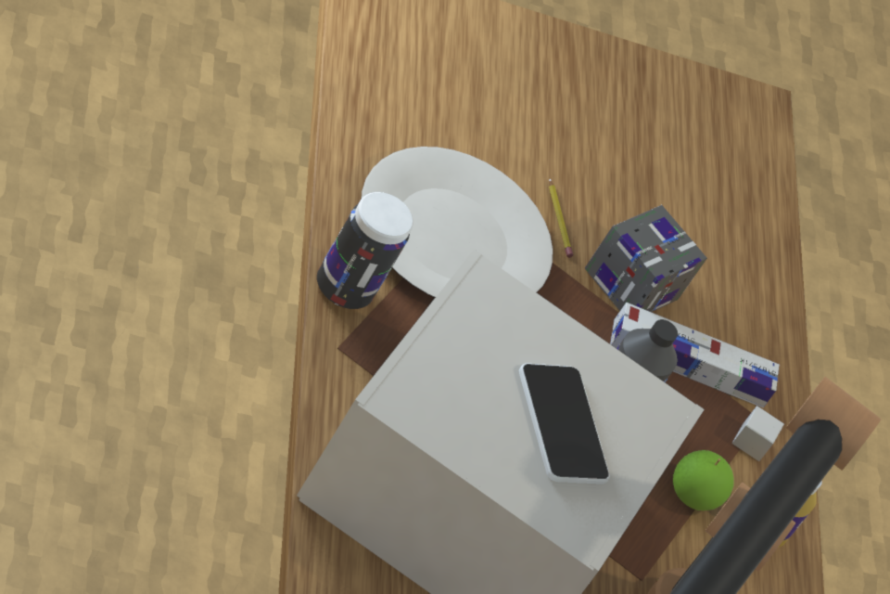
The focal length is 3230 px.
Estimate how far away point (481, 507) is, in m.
3.356
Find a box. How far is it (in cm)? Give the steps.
Pixel: (645, 261)
Edge pixels: (607, 295), (683, 230)
Apparent span = √((683 - 607)² + (295 - 230)²) = 100 px
True span ≈ 11.8 cm
Depth = focal length · true span / apparent span = 3230 · 11.8 / 100 = 381.1 cm
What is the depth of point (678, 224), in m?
3.851
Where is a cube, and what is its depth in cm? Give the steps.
Pixel: (757, 433)
Edge pixels: (745, 452), (770, 415)
Apparent span = √((770 - 745)² + (452 - 415)²) = 45 px
True span ≈ 5.2 cm
Depth = focal length · true span / apparent span = 3230 · 5.2 / 45 = 373.2 cm
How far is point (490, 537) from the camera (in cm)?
337.5
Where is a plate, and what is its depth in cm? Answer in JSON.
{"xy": [462, 217], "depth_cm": 383.2}
